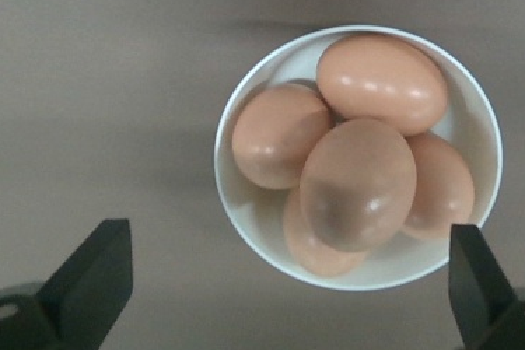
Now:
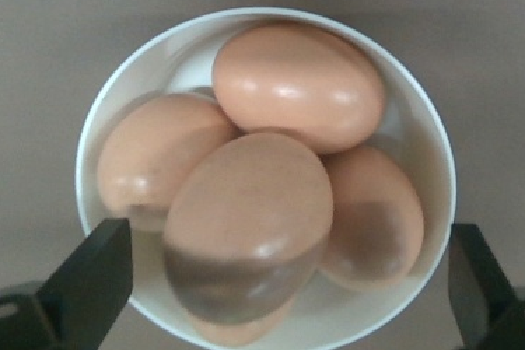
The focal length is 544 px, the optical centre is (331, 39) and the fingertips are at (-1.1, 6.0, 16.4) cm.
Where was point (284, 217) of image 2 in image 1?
[387, 180]
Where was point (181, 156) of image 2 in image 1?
[298, 133]
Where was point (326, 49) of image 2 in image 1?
[405, 56]
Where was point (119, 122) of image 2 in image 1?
[245, 106]
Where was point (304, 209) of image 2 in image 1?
[400, 175]
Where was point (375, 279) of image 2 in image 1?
[436, 232]
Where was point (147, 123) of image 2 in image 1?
[270, 108]
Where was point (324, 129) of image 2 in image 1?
[403, 117]
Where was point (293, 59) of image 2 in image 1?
[380, 63]
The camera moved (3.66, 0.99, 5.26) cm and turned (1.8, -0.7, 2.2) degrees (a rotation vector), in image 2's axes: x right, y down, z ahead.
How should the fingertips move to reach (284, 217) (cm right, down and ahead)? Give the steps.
Same point in image 1: (387, 180)
Lens distortion: small
Without the rotation = (387, 180) rotated by (-1.8, 0.7, -2.2) degrees = (400, 196)
Shift in x = 400 - 284 = 116 px
Pixels from centre = 400 - 331 = 69 px
Depth = (focal length * move right - pixels from centre * move ahead) / shift = (544 * 3.66 - 69 * 5.26) / 116 = (1991.04 - 362.94) / 116 = 1628.1 / 116 = 14.0 cm
Right of the camera = (x - centre x) * depth / focal length = (284 - 331) * 14.0 / 544 = -1.2 cm
Down from the camera = (y - centre y) * depth / focal length = (217 - 39) * 14.0 / 544 = 4.6 cm
Offset = (right, down, depth) - fingertips = (-1.2, 4.6, 14.0) - (-1.1, 6.0, 16.4) = (-0.1, -1.4, -2.4) cm
Would closing now pinch that exact spot? maybe
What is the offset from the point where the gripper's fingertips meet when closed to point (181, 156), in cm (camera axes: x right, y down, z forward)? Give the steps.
Same point in image 1: (298, 133)
Lens distortion: small
Without the rotation = (298, 133) rotated by (-1.8, 0.7, -2.2) degrees = (308, 152)
Shift in x = 308 - 181 = 127 px
Pixels from centre = 308 - 331 = -23 px
Depth = (focal length * move right - pixels from centre * move ahead) / shift = (544 * 3.66 - (-23) * 5.26) / 127 = (1991.04 - (-120.98)) / 127 = 2112.02 / 127 = 16.6 cm
Right of the camera = (x - centre x) * depth / focal length = (181 - 331) * 16.6 / 544 = -4.6 cm
Down from the camera = (y - centre y) * depth / focal length = (156 - 39) * 16.6 / 544 = 3.6 cm
Offset = (right, down, depth) - fingertips = (-4.6, 3.6, 16.6) - (-1.1, 6.0, 16.4) = (-3.5, -2.4, 0.2) cm
Would closing now pinch that exact spot? no
